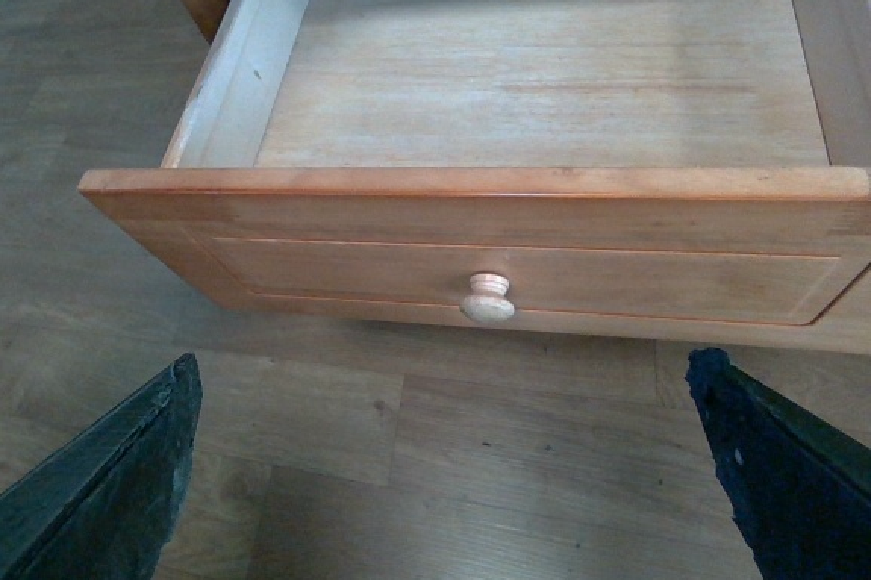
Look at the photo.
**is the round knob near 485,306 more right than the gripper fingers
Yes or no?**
yes

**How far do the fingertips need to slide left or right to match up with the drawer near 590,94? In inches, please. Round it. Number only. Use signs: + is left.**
-5

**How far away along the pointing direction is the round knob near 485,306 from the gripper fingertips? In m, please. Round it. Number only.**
0.14

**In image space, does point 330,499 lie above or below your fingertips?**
below

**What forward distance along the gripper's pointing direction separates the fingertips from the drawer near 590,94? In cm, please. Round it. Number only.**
29

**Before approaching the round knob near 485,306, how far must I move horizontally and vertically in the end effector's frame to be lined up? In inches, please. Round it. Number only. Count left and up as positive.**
[-1, -4]

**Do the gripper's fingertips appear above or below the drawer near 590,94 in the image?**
below

